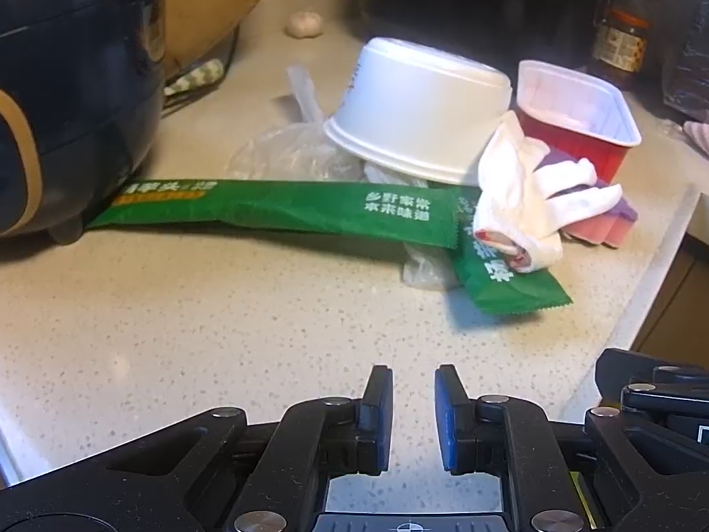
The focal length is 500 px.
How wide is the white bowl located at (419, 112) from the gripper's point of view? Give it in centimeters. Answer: Close to 10.8 centimeters.
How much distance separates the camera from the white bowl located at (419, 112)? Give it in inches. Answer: I'd estimate 13.1 inches.
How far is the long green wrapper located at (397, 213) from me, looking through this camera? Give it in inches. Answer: The depth is 12.0 inches.
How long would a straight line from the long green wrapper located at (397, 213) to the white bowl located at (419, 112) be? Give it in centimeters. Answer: Looks like 7.8 centimeters.
